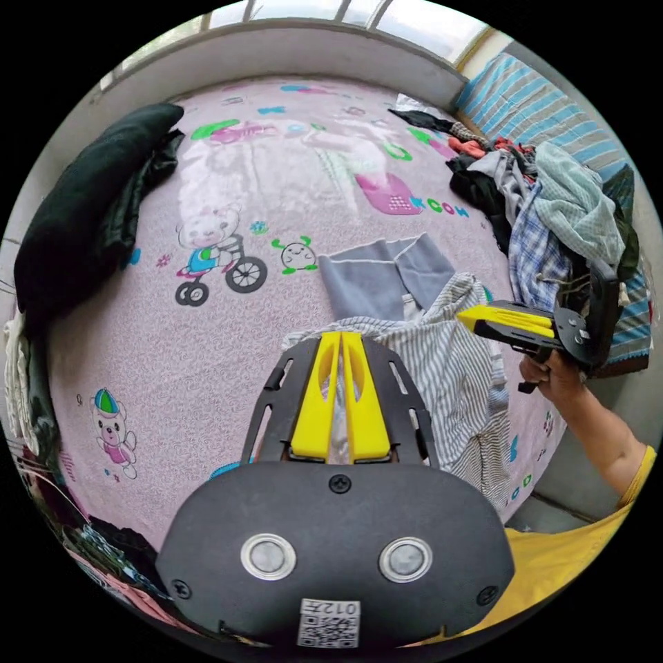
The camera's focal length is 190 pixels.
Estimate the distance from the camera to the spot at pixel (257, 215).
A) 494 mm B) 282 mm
B
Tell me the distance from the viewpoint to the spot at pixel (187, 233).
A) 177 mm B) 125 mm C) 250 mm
C
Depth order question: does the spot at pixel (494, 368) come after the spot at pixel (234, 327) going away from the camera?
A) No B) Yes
B
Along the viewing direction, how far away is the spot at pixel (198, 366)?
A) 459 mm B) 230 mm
B
